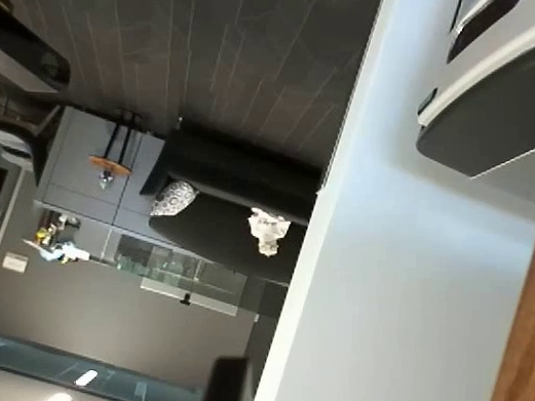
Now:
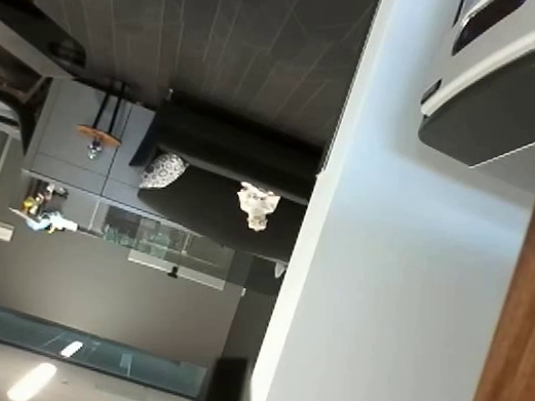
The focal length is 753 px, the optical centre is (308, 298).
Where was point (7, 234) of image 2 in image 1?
[21, 265]
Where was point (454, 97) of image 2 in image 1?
[450, 105]
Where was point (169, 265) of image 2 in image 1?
[182, 292]
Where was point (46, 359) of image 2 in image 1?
[61, 389]
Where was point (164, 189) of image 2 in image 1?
[175, 216]
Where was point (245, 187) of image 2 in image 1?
[256, 212]
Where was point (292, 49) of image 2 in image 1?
[298, 75]
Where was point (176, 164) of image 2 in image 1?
[186, 192]
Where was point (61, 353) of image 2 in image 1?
[76, 382]
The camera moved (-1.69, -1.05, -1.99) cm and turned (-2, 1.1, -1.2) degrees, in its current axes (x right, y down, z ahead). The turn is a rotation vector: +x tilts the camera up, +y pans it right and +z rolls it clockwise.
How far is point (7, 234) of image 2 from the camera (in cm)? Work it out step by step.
In image 1: (21, 265)
Lens distortion: small
Corrected for the turn = (21, 265) rotated by (2, -1.1, 1.2) degrees = (5, 232)
Parallax in x = 5 − 7 = -2 px, too small to triangulate
Estimated depth ≈ 636.1 cm
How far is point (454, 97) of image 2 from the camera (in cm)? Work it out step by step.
In image 1: (450, 105)
Lens distortion: small
Corrected for the turn = (450, 105) rotated by (2, -1.1, 1.2) degrees = (441, 80)
Parallax in y = 80 − 97 = -17 px
Pixels from centre = 80 − 298 = -218 px
Depth = (focal length × move down − pixels from centre × move ahead) ÷ parallax = (753 × (-1.05) − (-218) × (-1.99)) ÷ (-17) = (-790.65 − 433.82) ÷ (-17) = -1224.47 ÷ (-17) = 72.0 cm
